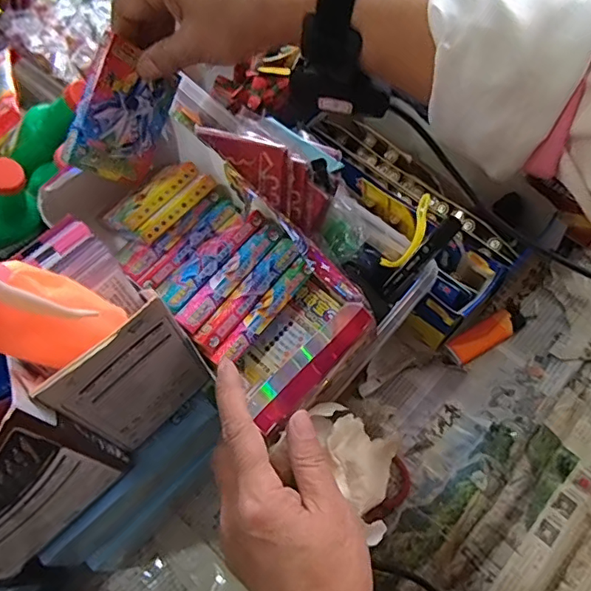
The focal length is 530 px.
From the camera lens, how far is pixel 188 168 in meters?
0.380

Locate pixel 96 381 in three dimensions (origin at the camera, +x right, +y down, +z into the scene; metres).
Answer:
(-0.107, 0.046, 0.284)

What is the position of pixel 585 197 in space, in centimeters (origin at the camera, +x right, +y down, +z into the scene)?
(16.3, -5.5, 29.7)

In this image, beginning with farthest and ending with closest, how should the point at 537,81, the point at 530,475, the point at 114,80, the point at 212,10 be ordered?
the point at 530,475 > the point at 114,80 > the point at 212,10 > the point at 537,81

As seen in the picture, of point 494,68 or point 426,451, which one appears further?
point 426,451

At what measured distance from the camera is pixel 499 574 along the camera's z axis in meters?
0.436

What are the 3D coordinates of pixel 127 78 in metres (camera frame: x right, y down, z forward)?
(-0.115, -0.148, 0.360)

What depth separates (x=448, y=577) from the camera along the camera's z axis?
0.426 metres

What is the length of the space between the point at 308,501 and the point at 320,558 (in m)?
0.030

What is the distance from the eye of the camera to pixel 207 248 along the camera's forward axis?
355 mm

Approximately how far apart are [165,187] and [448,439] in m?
0.322

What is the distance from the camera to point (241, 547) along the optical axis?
0.876 ft

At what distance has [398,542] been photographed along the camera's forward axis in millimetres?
431

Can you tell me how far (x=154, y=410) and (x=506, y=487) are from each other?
307mm

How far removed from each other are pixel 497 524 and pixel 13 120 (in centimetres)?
58.0

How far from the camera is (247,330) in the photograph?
12.83 inches

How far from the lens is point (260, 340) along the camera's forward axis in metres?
0.348

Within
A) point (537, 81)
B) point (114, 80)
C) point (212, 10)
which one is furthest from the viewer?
point (114, 80)

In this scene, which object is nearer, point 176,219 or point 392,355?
point 176,219

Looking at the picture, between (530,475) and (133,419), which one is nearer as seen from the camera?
(133,419)

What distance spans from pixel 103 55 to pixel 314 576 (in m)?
0.331

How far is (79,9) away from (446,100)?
0.514 meters

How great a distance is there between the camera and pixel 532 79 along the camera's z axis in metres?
0.258
